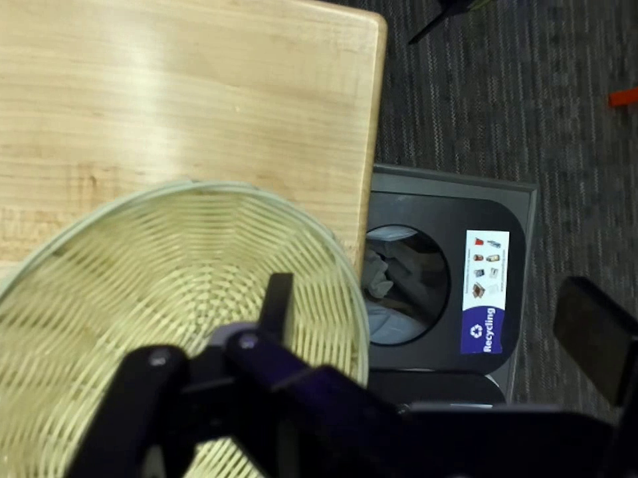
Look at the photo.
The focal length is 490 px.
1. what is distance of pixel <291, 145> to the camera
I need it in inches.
10.5 in.
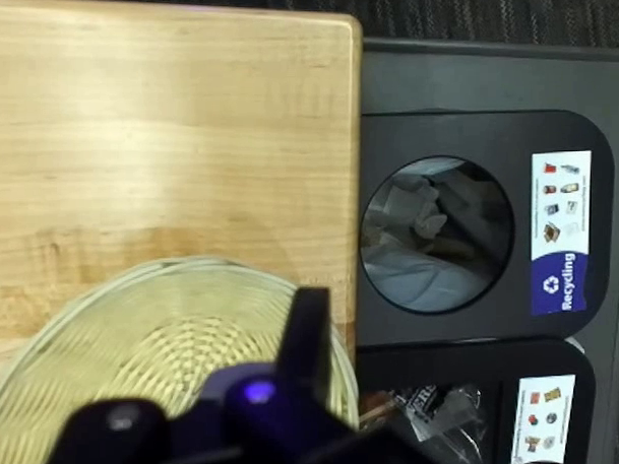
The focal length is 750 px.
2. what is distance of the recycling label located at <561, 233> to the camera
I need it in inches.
35.9 in.
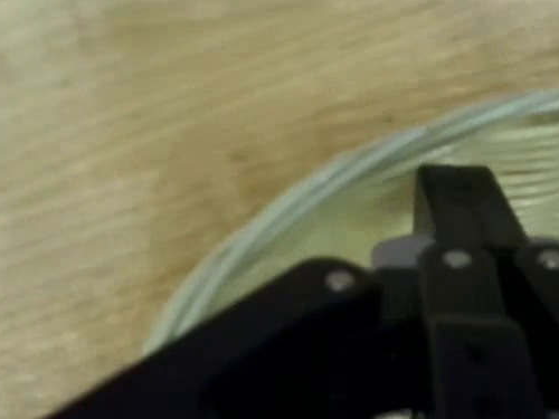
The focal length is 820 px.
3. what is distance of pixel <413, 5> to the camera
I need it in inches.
8.0 in.
